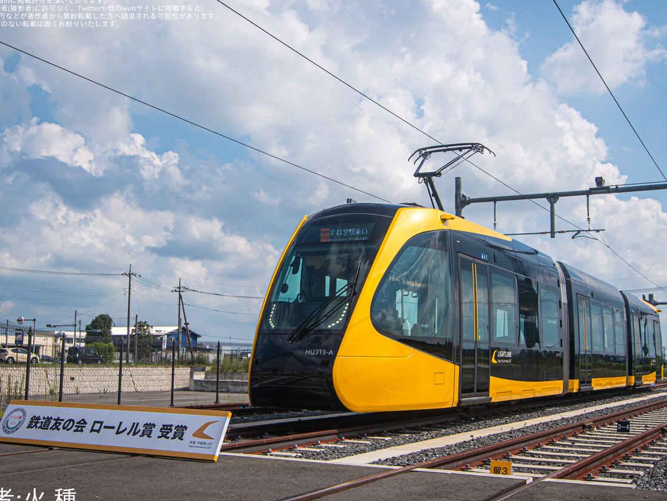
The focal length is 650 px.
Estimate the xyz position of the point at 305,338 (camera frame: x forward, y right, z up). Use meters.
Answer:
(10.15, -0.44, -1.37)

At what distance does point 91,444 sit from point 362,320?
13.8 feet

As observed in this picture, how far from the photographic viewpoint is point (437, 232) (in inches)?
459

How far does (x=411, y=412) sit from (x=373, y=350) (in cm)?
373

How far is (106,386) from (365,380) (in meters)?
21.4

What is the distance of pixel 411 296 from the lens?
10.9m

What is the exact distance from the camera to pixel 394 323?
10.4 meters

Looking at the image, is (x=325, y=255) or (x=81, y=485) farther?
(x=325, y=255)

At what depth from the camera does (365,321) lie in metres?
10.1

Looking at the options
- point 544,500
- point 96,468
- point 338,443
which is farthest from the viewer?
point 338,443

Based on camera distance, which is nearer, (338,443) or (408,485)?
(408,485)

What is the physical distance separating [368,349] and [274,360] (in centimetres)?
153

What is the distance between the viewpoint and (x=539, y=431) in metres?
11.1

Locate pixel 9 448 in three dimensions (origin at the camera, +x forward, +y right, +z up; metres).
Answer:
(8.47, -4.22, -2.58)

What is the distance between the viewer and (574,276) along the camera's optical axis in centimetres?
1842

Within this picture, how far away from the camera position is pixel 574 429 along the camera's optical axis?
1108 cm

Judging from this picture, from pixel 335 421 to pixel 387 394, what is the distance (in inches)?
87.8

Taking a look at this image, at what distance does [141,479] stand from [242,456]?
70.5 inches

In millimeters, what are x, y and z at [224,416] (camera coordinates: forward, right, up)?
(7324, -1227, -1871)

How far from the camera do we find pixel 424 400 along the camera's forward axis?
10.7 metres

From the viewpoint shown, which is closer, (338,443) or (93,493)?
(93,493)

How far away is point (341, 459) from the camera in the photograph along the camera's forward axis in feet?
26.6

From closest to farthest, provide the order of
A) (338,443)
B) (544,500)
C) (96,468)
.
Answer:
(544,500) < (96,468) < (338,443)
